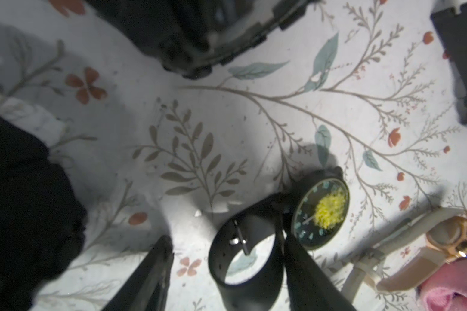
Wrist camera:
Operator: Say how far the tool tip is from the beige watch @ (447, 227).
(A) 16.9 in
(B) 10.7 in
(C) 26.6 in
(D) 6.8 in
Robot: (D)
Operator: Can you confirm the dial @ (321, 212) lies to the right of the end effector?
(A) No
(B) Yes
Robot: (B)
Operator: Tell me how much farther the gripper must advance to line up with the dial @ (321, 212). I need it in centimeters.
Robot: 1.5 cm
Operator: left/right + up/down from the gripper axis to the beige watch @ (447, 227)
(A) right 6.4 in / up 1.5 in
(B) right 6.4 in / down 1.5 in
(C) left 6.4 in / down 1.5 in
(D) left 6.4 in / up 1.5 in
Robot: (B)
